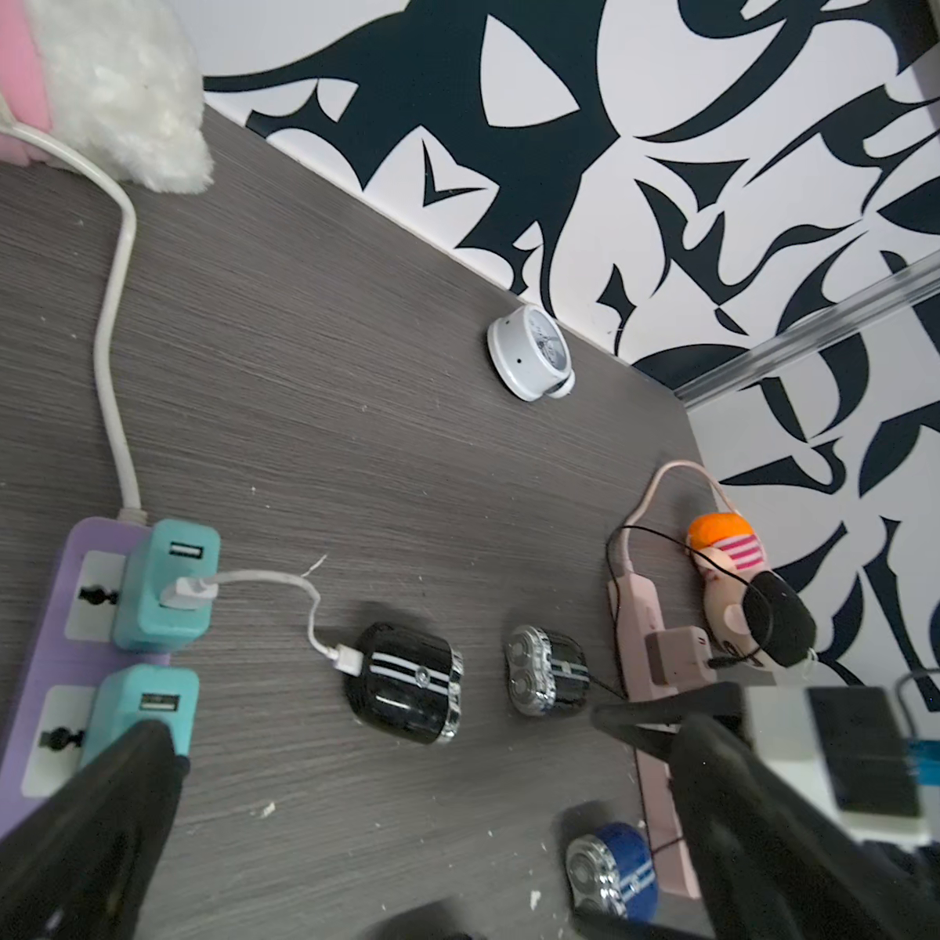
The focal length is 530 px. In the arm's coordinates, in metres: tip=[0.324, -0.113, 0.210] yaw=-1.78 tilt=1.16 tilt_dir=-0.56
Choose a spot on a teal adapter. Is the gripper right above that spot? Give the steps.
Teal adapter: at (164, 576)
Where the gripper would land: (133, 788)
Error right in the image: about -0.025 m (measured in the arm's xy plane; from this camera angle, the point appears right of the landing spot)
Error up in the image: about 0.060 m
Image right, in the arm's axes = (cos(yaw), sin(yaw)) = (cos(-1.78), sin(-1.78)) = (-0.208, -0.978)
Image up, in the arm's axes = (-sin(yaw), cos(yaw)) = (0.978, -0.208)
Move = error right * image right + error up * image up = -0.025 * (-0.208, -0.978) + 0.060 * (0.978, -0.208) = (0.064, 0.012) m
Goal = tip + move = (0.324, -0.113) + (0.064, 0.012) = (0.388, -0.101) m
Distance to move = sqrt(0.064^2 + 0.012^2) = 0.065 m
Lined up (within 0.02 m)? 0.065 >= 0.02, so no
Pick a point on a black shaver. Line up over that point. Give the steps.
Black shaver: at (548, 673)
Where the gripper would land: (133, 788)
Error right in the image: about 0.247 m
Error up in the image: about 0.069 m
Image right, in the arm's axes = (cos(yaw), sin(yaw)) = (cos(-1.78), sin(-1.78)) = (-0.208, -0.978)
Image up, in the arm's axes = (-sin(yaw), cos(yaw)) = (0.978, -0.208)
Move = error right * image right + error up * image up = 0.247 * (-0.208, -0.978) + 0.069 * (0.978, -0.208) = (0.016, -0.256) m
Goal = tip + move = (0.324, -0.113) + (0.016, -0.256) = (0.340, -0.369) m
Distance to move = sqrt(0.016^2 + (-0.256)^2) = 0.256 m
Lined up already (within 0.02 m)? 0.256 >= 0.02, so no
